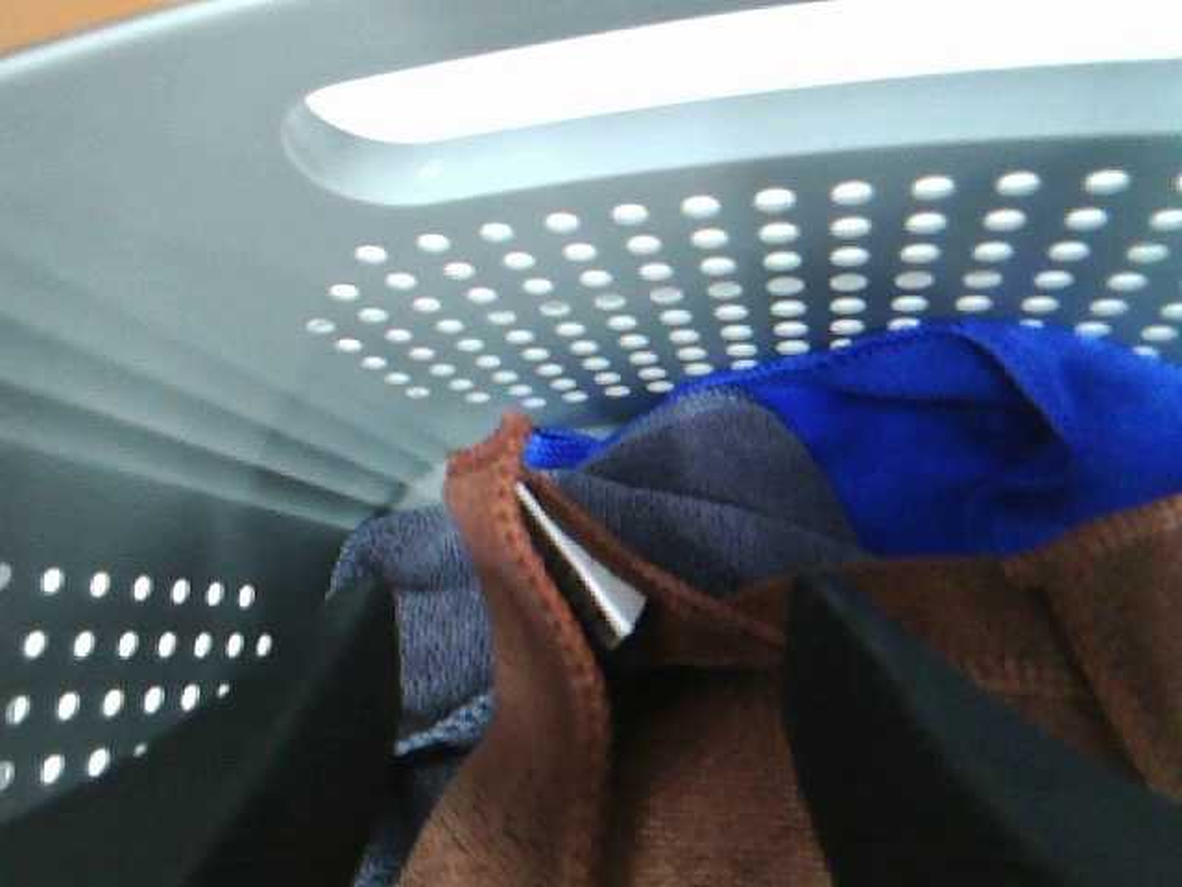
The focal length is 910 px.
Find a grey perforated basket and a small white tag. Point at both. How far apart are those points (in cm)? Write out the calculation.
Grey perforated basket: at (187, 278), depth ≈ 14.4 cm
Small white tag: at (588, 579), depth ≈ 13.3 cm
Difference in the image plane ≈ 7.7 cm
Depth difference = 14.4 - 13.3 = 1.1 cm
Straight-line distance = sqrt(difference in the image plane^2 + depth difference^2) = sqrt(7.7^2 + 1.1^2) = 7.8 cm
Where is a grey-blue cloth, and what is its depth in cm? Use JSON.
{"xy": [711, 488], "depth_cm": 18.6}
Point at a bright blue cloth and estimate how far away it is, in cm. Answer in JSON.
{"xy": [961, 416], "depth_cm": 17.8}
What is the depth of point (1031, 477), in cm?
16.5
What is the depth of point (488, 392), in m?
0.206
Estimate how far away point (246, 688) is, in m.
0.089
